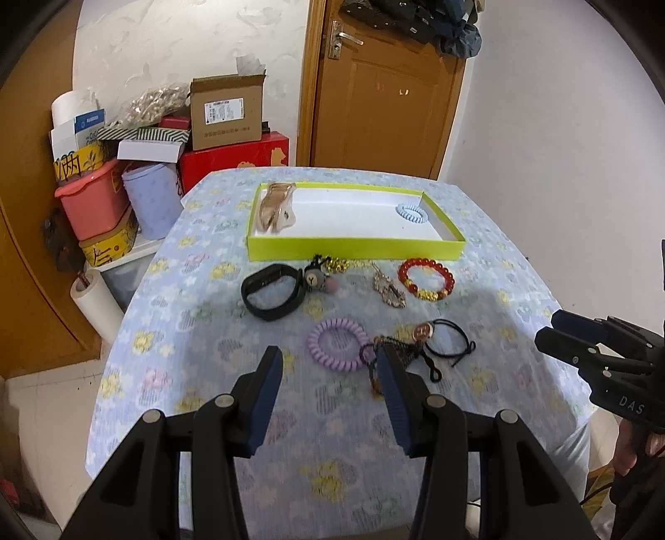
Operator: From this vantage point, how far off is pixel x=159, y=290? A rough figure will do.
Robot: Depth: 23 centimetres.
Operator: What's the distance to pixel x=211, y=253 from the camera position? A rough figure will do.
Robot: 29 centimetres from the camera.
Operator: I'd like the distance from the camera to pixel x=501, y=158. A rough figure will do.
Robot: I'd estimate 101 centimetres.
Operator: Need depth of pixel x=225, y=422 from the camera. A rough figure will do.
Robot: About 7 centimetres from the camera.
